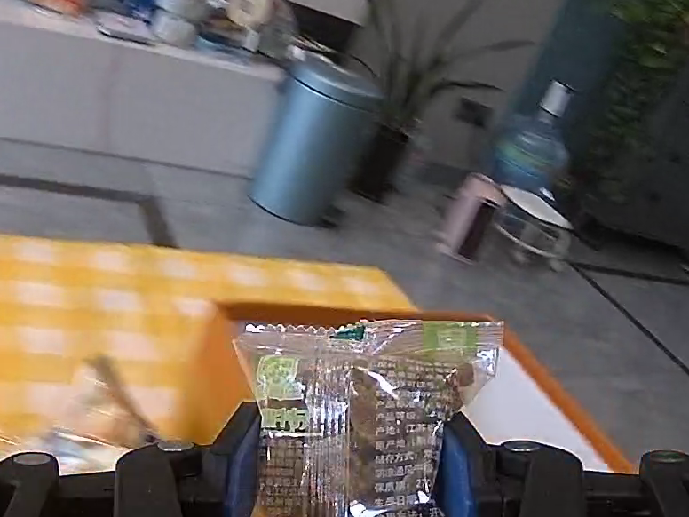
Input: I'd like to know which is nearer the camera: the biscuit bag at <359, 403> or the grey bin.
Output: biscuit bag
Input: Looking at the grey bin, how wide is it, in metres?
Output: 0.226
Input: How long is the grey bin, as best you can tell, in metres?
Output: 0.399
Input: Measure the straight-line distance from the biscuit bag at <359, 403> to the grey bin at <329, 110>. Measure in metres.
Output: 1.474
